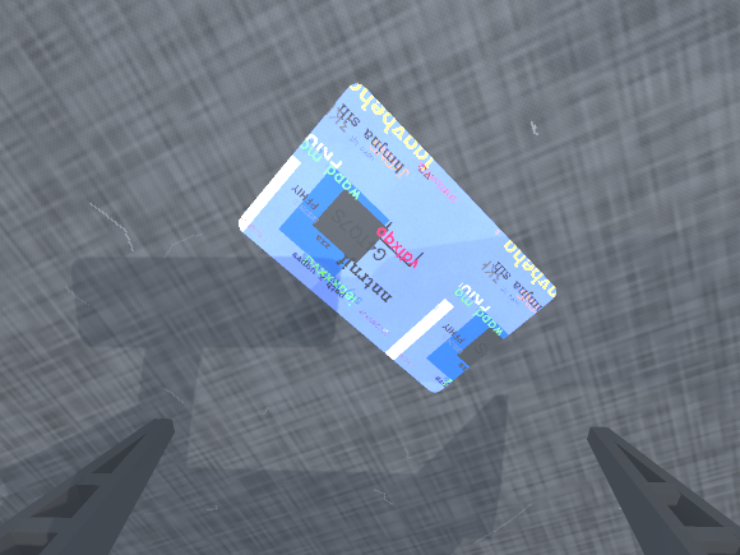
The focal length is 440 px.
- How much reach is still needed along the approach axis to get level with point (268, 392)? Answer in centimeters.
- I'd say 4.4 centimeters.
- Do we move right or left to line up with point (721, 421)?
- Right, I think.
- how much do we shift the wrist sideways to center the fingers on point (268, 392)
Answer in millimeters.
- It's 41 millimeters to the left.
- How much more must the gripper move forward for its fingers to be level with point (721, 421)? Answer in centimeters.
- Point (721, 421) is 3.9 centimeters ahead.
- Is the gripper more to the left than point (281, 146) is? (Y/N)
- N
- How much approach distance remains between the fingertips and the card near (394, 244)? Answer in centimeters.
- Roughly 4.3 centimeters.
